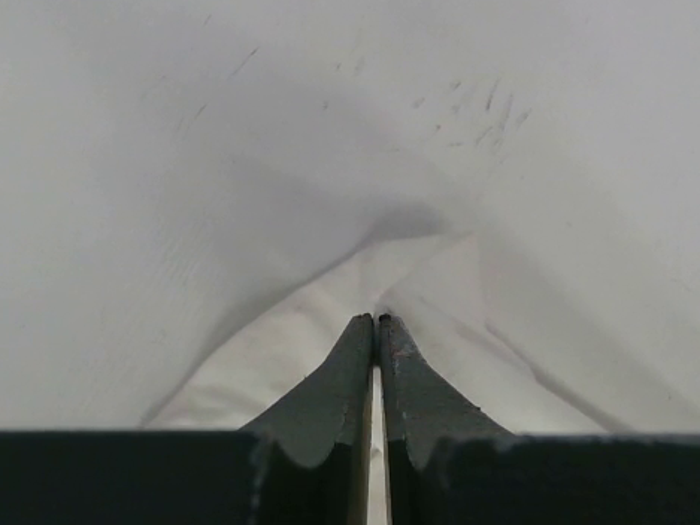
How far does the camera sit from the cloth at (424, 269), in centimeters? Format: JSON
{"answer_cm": 30}

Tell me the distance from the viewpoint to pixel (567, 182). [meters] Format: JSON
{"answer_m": 0.31}

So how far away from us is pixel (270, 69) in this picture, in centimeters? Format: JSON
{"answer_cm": 30}

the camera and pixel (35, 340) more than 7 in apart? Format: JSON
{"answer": true}

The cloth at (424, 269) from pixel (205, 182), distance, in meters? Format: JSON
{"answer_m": 0.12}

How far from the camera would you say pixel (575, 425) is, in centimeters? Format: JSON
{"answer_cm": 30}

